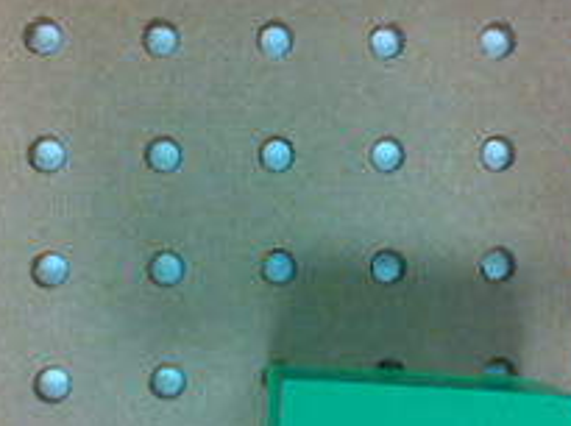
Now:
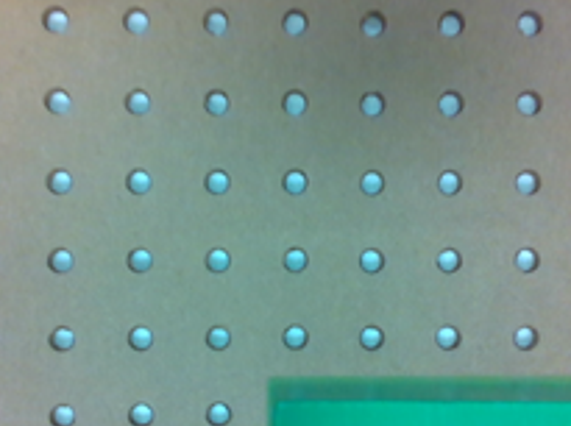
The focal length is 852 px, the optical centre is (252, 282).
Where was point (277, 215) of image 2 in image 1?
[251, 202]
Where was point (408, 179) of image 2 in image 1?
[438, 149]
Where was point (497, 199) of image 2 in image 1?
[564, 176]
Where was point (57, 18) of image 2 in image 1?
out of view
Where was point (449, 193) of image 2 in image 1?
[496, 168]
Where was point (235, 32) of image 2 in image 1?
out of view
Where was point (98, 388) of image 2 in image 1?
out of view
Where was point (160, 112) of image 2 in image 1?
[76, 51]
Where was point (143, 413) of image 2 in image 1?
out of view
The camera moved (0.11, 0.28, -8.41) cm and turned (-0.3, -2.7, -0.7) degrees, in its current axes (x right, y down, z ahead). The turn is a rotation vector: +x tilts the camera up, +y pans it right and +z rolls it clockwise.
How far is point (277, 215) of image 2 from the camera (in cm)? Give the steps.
In image 1: (251, 202)
Lens distortion: small
Without the rotation = (251, 202) rotated by (0.3, 2.7, 0.7) degrees = (292, 198)
Shift in y = 198 − 215 = -17 px
Pixels from centre = 198 − 282 = -84 px
Depth = (focal length × move down − pixels from centre × move ahead) ÷ shift = (852 × 0.28 − (-84) × (-8.41)) ÷ (-17) = (238.56 − 706.44) ÷ (-17) = -467.88 ÷ (-17) = 27.5 cm
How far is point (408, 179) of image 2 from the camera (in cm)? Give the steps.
In image 1: (438, 149)
Lens distortion: small
Without the rotation = (438, 149) rotated by (0.3, 2.7, 0.7) degrees = (482, 145)
Shift in x = 482 − 408 = 74 px
Pixels from centre = 482 − 252 = 230 px
Depth = (focal length × move right − pixels from centre × move ahead) ÷ shift = (852 × 0.11 − 230 × (-8.41)) ÷ 74 = (93.72 − (-1934.3)) ÷ 74 = 2028.02 ÷ 74 = 27.4 cm
